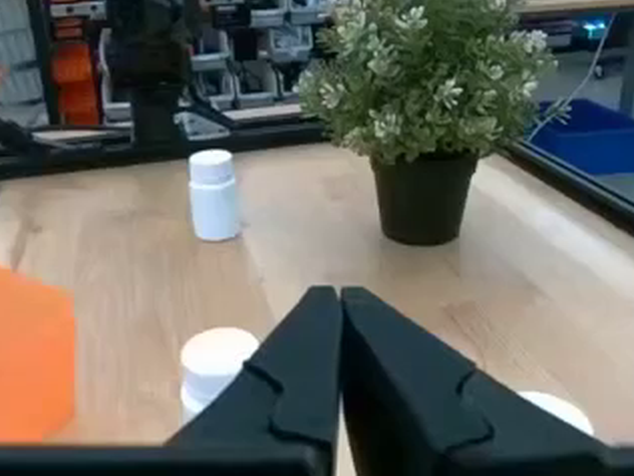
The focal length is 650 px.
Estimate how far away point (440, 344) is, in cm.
8.2
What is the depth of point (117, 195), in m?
0.659
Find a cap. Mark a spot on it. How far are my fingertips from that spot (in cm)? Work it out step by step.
Where the fingertips would meet: pixel (332, 310), depth ≈ 10.9 cm
Cap: pixel (219, 348), depth ≈ 29.3 cm
Forward = object depth - fingertip depth = 29.3 - 10.9 = 18.4 cm
Right of the fingertips ≈ -3.3 cm
Down from the fingertips ≈ 4.9 cm
Distance = √(forward² + right² + down²) = √(18.4² + (-3.3)² + 4.9²) = 19.3 cm
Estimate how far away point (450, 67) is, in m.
0.431
